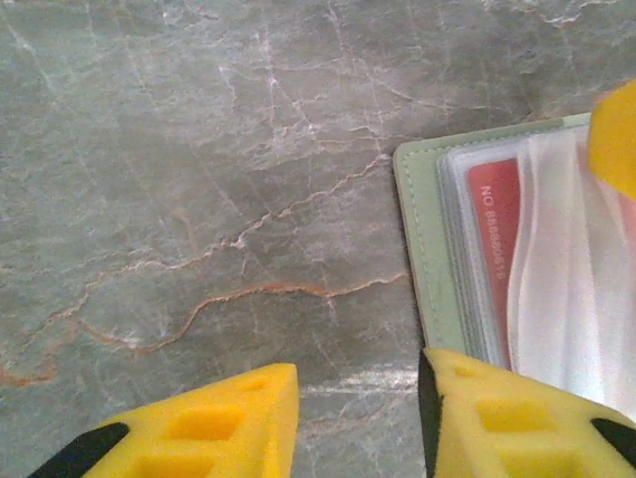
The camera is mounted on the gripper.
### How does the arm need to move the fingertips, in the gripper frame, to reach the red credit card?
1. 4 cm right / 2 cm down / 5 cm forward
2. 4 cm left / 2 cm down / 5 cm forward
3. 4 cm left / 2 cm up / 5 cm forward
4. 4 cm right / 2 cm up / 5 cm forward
4

